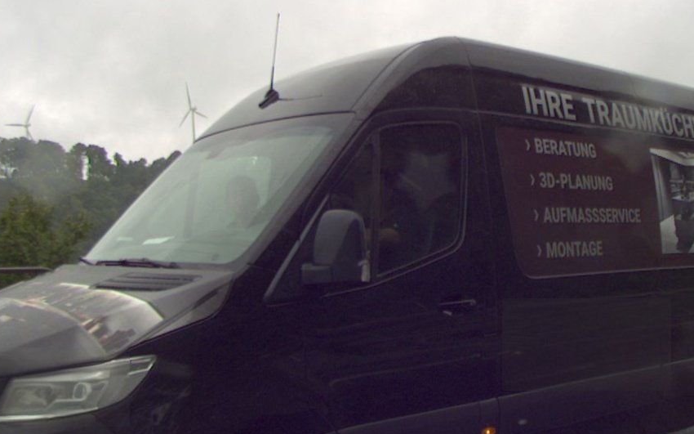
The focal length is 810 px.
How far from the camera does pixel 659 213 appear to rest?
195 inches

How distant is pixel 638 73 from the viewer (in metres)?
5.02

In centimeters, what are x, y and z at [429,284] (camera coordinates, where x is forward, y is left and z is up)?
(362, -37, -29)

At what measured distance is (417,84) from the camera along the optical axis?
3995mm

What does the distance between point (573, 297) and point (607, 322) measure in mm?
476

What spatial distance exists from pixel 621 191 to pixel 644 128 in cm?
46

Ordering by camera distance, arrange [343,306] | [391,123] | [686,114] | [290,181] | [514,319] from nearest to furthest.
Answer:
1. [343,306]
2. [391,123]
3. [514,319]
4. [290,181]
5. [686,114]

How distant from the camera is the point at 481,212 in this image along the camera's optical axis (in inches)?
167

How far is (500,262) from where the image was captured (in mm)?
3978

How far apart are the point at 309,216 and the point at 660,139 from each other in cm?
232

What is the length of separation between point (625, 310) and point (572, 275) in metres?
0.54

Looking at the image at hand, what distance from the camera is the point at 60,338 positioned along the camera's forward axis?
132 inches

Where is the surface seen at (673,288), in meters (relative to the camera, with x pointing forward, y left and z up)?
(4.86, -2.01, -0.42)

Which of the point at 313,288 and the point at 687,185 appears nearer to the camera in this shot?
the point at 313,288

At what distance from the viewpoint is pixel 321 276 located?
3.32 m

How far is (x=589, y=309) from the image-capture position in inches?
172

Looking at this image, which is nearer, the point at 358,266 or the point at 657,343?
the point at 358,266

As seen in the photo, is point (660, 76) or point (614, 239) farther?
point (660, 76)

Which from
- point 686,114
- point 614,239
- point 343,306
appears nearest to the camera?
point 343,306

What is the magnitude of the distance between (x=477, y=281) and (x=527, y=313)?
0.29 metres

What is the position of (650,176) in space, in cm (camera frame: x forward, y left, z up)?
(500, -190, 25)

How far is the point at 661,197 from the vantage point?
502 cm

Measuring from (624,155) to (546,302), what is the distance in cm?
124
